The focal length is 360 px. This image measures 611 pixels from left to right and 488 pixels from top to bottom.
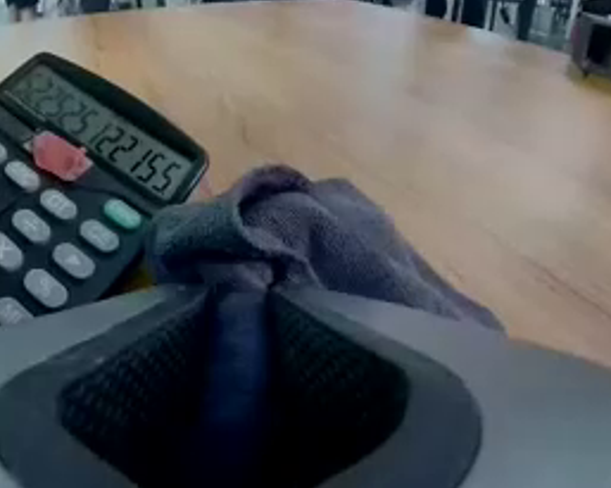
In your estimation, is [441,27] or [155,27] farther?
[441,27]

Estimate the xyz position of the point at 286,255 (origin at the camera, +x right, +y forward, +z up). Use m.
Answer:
(-0.006, 0.115, -0.004)

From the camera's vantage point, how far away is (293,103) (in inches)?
11.79

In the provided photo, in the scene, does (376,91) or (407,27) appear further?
(407,27)

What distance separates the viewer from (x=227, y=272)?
0.110 m

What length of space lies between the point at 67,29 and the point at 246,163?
56.9 centimetres

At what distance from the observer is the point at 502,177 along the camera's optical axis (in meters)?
0.236

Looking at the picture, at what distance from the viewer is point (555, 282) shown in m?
0.170

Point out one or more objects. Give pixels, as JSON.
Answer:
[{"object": "cloth", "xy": [303, 227]}]

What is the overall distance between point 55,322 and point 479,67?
0.521m

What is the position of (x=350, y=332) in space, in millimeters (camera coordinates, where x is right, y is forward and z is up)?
(12, 97, -23)

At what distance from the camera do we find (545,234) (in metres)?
0.194

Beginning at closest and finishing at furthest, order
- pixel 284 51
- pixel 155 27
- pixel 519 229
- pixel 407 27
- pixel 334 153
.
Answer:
1. pixel 519 229
2. pixel 334 153
3. pixel 284 51
4. pixel 155 27
5. pixel 407 27

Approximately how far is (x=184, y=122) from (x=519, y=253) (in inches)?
9.35

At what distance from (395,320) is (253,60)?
379 mm

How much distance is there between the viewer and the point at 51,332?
83 mm

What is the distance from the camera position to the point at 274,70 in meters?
0.365

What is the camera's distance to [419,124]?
28.5cm
